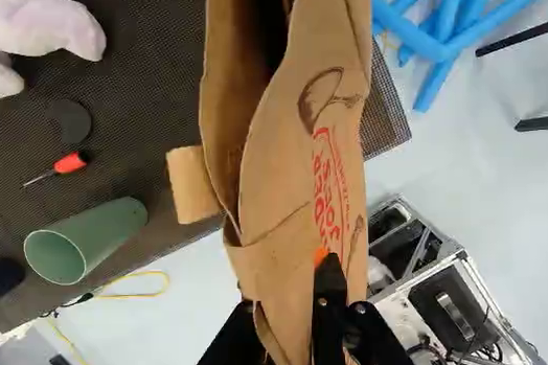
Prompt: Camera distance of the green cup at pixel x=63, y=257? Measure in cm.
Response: 37.9

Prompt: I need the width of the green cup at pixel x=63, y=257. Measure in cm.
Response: 8.2

